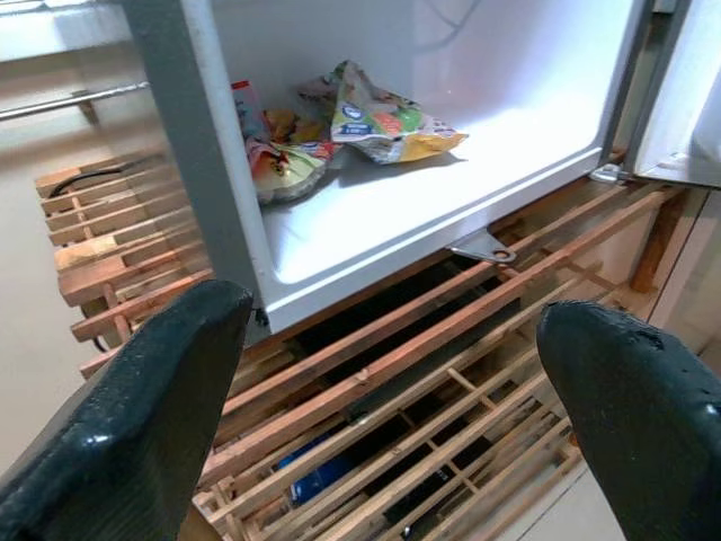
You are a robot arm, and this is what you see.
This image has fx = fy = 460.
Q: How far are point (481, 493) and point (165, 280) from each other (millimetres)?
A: approximately 569mm
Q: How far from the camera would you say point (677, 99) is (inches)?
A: approximately 15.5in
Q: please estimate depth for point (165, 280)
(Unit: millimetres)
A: approximately 346mm
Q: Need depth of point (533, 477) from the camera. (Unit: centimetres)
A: approximately 81.0cm
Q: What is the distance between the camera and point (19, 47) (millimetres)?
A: approximately 477mm
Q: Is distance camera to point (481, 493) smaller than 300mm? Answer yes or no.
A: no
